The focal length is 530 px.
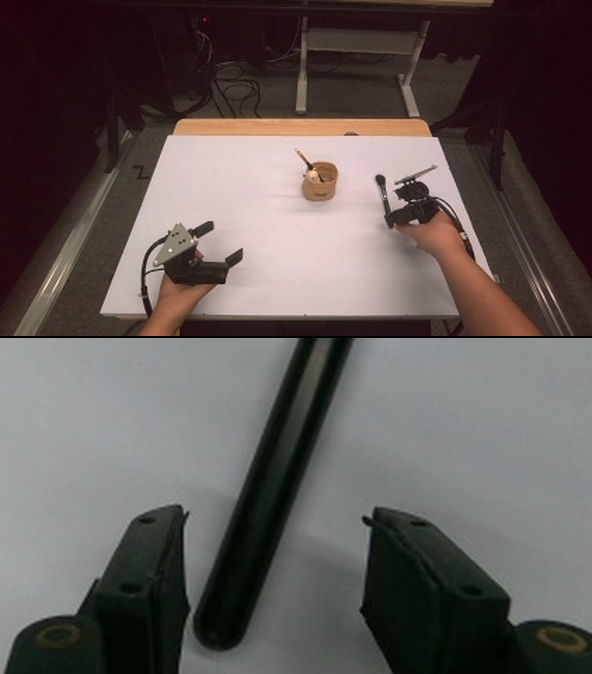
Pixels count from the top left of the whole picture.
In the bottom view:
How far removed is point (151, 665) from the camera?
69 mm

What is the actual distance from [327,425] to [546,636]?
7.0 cm

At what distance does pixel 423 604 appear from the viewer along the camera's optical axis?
7.8cm

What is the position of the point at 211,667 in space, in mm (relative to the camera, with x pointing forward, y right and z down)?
(116, -19, 37)

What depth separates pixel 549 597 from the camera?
4.87 inches

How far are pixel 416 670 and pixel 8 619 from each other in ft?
0.301

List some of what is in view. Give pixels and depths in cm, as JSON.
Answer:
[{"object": "makeup brush", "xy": [269, 498], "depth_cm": 11.2}]

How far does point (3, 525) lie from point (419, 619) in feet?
0.315

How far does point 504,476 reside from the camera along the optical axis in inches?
4.99

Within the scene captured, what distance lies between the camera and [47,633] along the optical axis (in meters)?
0.065

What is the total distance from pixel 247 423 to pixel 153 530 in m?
0.047

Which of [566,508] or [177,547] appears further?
[566,508]

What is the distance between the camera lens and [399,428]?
127mm

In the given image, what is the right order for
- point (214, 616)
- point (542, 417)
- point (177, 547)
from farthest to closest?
1. point (542, 417)
2. point (214, 616)
3. point (177, 547)

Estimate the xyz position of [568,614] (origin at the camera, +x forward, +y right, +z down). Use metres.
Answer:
(0.123, 0.060, 0.024)

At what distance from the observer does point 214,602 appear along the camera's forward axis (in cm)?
10.9

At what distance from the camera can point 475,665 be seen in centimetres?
7.4
